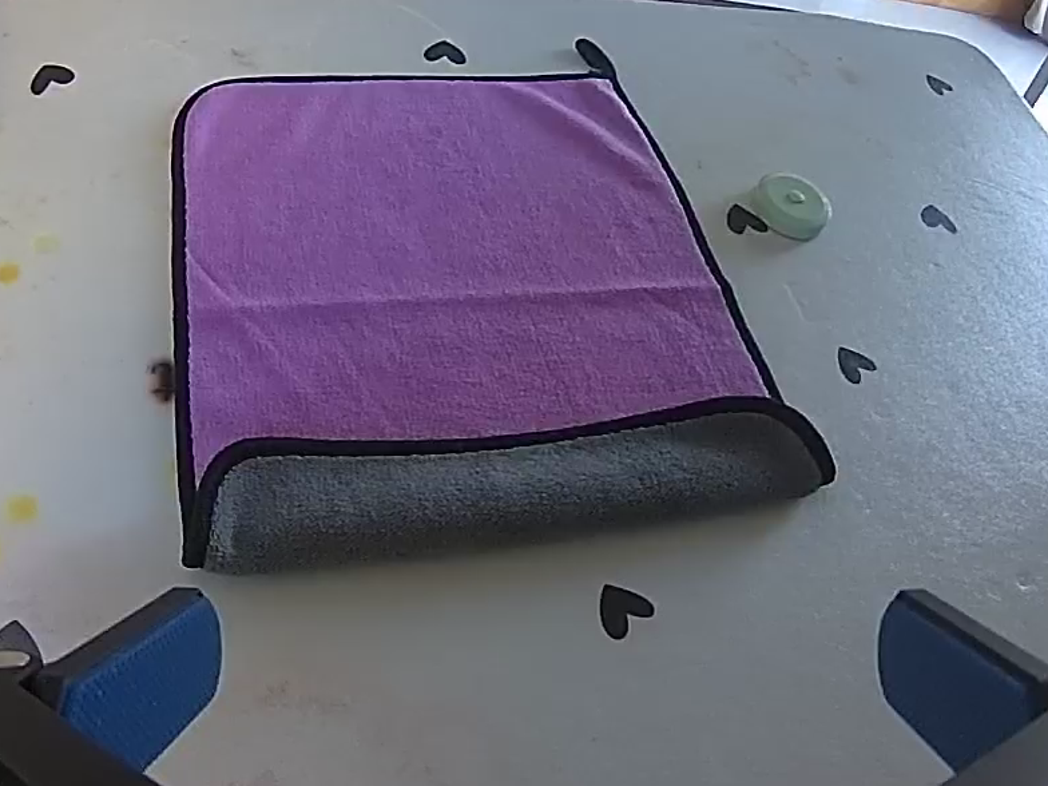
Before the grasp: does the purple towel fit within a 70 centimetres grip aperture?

yes

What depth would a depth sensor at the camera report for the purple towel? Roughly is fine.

50 centimetres

